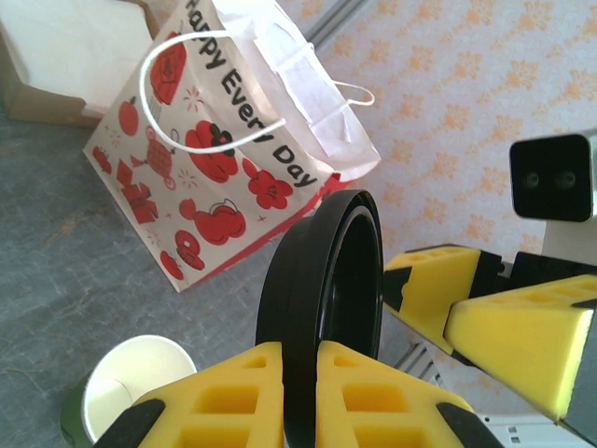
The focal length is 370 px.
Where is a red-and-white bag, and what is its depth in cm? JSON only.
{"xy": [205, 187], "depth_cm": 34.8}
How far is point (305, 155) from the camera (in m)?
0.282
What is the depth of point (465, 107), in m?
0.700
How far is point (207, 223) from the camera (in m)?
0.371
